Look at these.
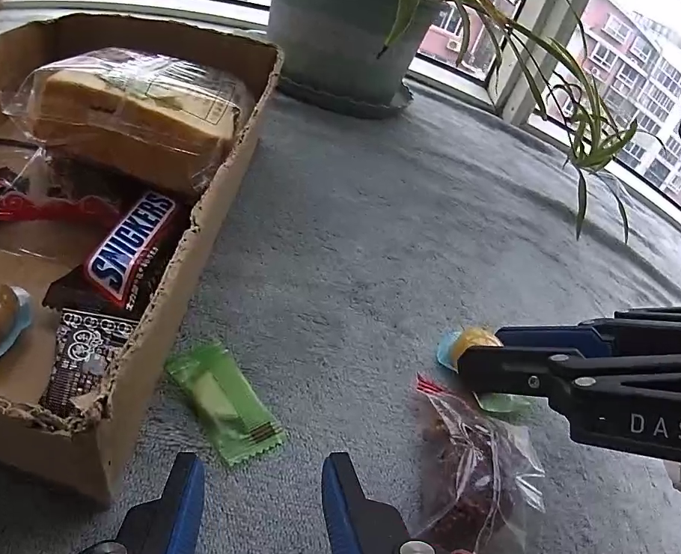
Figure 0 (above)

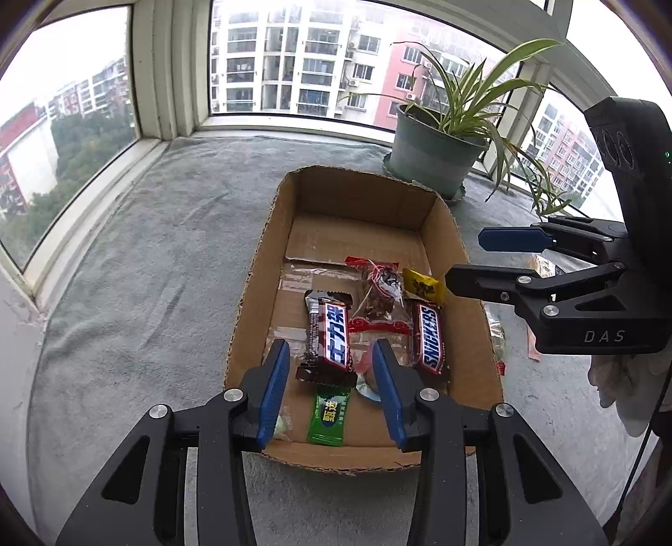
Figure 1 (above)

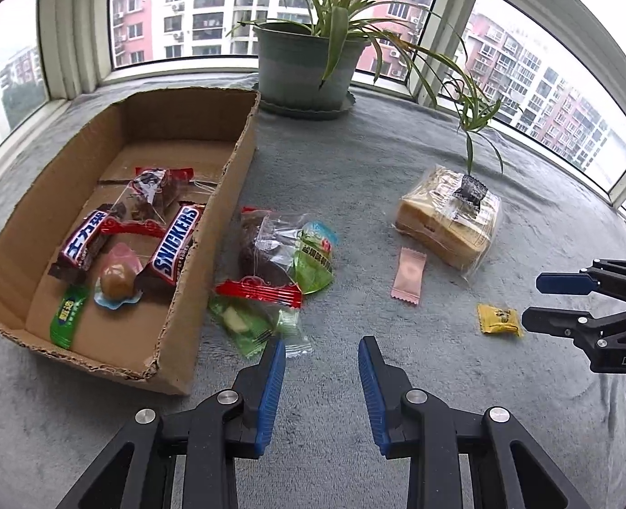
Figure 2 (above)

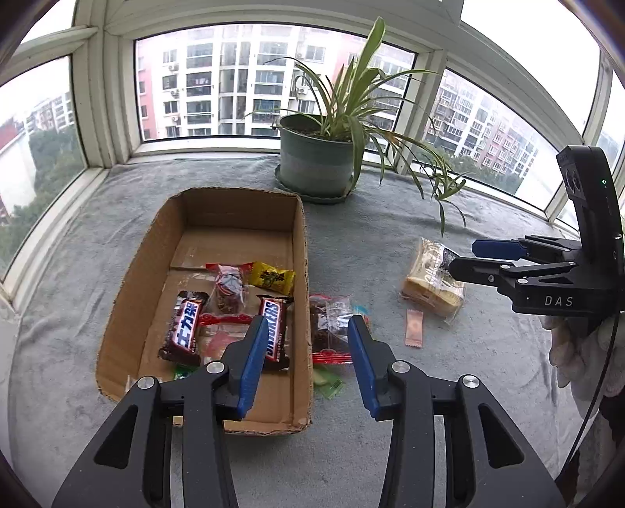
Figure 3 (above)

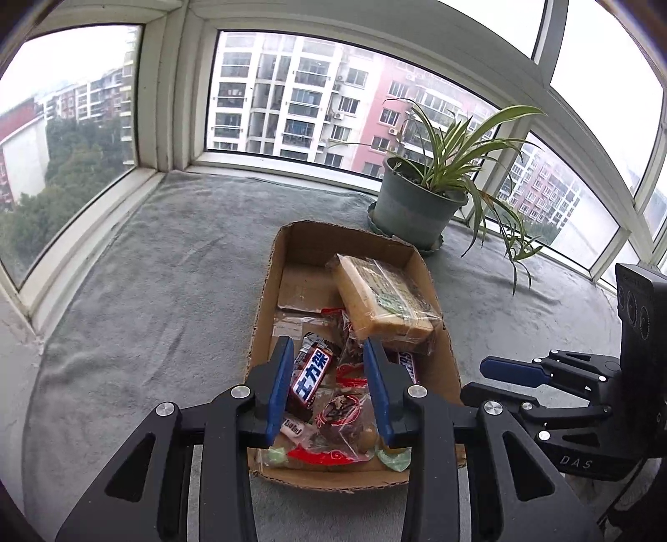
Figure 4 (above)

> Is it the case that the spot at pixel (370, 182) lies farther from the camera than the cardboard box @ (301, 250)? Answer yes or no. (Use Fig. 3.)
yes
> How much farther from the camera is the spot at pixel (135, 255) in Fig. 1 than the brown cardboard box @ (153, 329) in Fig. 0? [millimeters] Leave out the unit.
130
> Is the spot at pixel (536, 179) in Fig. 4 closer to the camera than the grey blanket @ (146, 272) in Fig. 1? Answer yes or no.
no
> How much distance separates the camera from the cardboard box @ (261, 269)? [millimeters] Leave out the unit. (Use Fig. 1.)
176
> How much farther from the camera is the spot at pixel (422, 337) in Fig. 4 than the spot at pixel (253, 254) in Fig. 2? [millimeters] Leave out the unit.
52
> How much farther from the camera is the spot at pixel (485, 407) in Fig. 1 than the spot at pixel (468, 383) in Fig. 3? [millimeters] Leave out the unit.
77
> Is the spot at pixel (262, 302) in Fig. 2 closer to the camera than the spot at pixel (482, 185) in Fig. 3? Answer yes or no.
yes
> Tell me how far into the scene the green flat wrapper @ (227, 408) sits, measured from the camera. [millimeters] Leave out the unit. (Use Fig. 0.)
146
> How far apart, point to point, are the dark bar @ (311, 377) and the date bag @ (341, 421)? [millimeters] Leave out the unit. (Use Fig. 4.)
49
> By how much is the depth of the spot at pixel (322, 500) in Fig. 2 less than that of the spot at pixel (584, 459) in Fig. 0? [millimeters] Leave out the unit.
85
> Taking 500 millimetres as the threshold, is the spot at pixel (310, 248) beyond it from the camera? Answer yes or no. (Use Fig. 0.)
no
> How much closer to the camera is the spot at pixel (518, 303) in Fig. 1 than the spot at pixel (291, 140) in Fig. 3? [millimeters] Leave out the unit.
218
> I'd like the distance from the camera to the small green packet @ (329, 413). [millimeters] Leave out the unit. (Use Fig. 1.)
159
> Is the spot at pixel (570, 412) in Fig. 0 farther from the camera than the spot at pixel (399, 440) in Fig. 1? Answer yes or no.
yes
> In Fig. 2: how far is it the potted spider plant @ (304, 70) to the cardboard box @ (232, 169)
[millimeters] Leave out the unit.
197
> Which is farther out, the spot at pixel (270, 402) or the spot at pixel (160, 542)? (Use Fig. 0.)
spot at pixel (270, 402)
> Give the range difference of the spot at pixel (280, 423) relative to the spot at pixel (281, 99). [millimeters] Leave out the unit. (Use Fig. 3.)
-264
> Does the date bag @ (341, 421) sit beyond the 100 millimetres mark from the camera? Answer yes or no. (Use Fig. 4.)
yes
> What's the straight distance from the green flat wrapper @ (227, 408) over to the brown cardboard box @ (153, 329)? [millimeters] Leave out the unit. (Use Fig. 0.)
62
